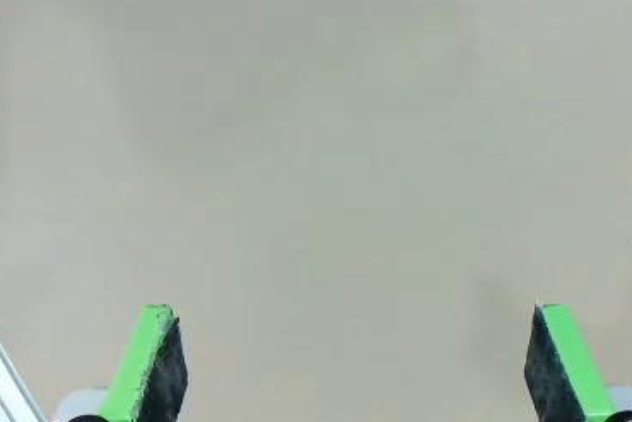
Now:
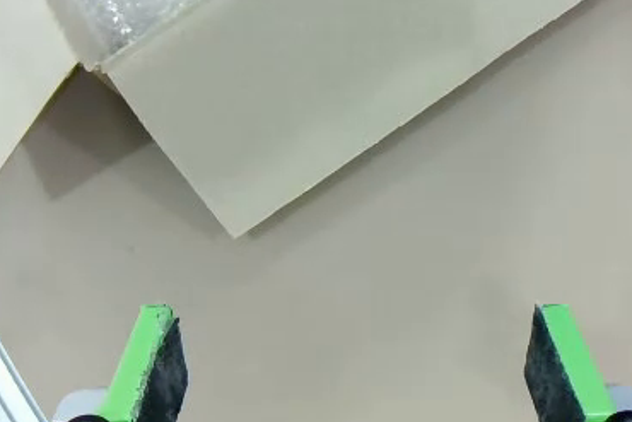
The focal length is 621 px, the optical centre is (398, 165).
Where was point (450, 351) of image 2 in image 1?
[448, 351]
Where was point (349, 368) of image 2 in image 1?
[348, 368]
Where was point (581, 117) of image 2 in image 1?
[580, 117]
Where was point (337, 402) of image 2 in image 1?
[336, 402]
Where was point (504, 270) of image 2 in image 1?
[503, 270]
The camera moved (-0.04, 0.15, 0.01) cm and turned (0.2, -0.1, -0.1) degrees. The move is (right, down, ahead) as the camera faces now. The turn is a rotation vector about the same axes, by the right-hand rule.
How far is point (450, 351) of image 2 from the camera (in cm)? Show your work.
Same point in image 1: (448, 351)
Lens distortion: small
Without the rotation = (448, 351) rotated by (-0.2, 0.1, 0.1) degrees = (449, 353)
Parallax in y = 353 − 351 = 2 px, too small to triangulate
Depth by eye ≈ 37.4 cm
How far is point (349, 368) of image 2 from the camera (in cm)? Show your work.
Same point in image 1: (348, 368)
Lens distortion: too large to triangulate
Depth by eye ≈ 36.8 cm
